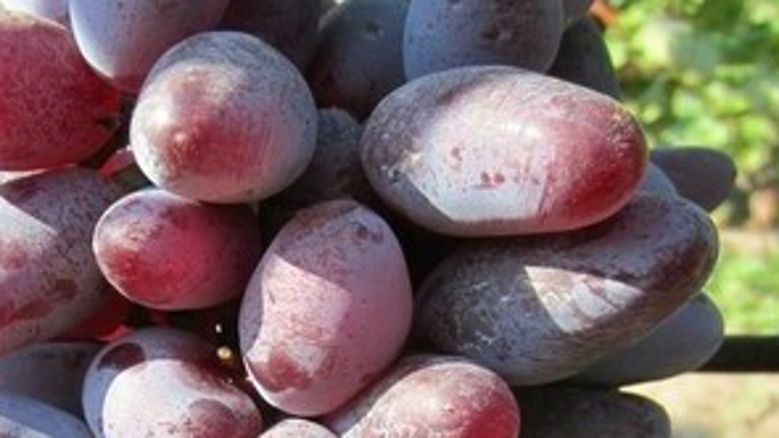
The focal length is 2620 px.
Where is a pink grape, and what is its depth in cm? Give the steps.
Position in the image: (497, 154)
Edges: (363, 146), (645, 159)
Apparent size = sqrt((645 - 363)^2 + (159 - 146)^2) = 282 px
Real size ≈ 3.3 cm
Depth = focal length * real size / apparent size = 2620 * 3.3 / 282 = 30.7 cm
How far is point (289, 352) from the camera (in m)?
0.311
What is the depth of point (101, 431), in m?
0.325
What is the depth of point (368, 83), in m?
0.339
